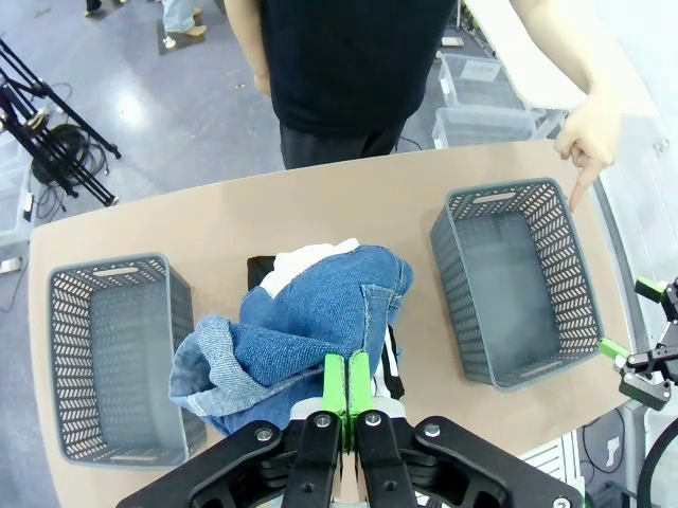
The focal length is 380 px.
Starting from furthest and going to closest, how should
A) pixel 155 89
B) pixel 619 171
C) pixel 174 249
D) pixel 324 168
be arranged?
pixel 155 89, pixel 619 171, pixel 324 168, pixel 174 249

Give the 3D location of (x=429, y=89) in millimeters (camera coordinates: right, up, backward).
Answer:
(488, 874, -1843)

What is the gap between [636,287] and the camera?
1.120 feet

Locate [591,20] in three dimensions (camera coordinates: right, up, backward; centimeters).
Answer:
(88.9, 82.0, -93.2)

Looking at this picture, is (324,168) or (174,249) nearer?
(174,249)

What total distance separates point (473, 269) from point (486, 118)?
1.268m

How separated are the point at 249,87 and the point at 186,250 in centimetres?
143.5

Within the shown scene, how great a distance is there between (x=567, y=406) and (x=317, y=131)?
2.484ft

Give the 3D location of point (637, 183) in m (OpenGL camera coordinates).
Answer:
(1.461, 0.350, -1.427)

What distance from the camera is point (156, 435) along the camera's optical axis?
0.538 metres

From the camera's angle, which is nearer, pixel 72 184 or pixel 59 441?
pixel 59 441

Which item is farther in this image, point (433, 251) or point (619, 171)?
point (619, 171)

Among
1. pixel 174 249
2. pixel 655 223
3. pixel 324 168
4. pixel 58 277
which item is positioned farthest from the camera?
pixel 655 223

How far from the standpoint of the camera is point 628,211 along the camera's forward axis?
1.516m

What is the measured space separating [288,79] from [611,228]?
71.77 inches

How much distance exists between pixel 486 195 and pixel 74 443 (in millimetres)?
769

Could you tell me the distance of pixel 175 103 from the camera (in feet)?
5.705

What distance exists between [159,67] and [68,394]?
1.939m

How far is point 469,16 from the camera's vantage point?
1955 mm

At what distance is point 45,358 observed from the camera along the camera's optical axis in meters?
0.555

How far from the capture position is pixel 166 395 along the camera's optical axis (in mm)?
559

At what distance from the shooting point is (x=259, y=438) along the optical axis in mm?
96

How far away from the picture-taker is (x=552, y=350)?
60.6 centimetres
